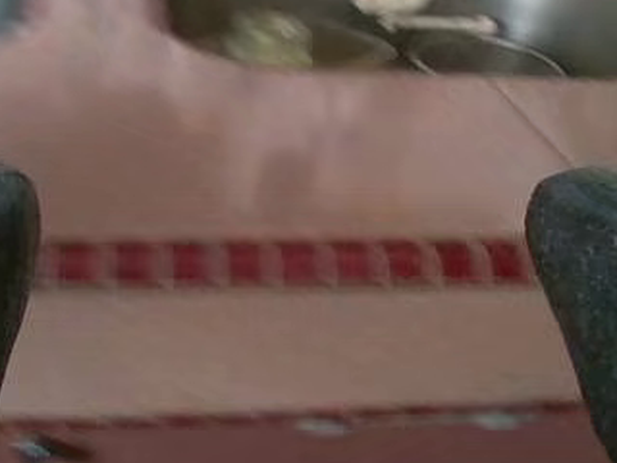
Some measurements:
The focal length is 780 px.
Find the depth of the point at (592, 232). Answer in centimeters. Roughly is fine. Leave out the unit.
9
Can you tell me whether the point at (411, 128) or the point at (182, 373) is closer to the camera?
point at (182, 373)
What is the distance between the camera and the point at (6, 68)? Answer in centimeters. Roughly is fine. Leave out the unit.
37
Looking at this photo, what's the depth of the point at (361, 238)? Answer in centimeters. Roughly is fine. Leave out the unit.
29
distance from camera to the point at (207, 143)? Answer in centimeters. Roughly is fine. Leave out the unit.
33
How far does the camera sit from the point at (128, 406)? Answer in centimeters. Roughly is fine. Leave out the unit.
29
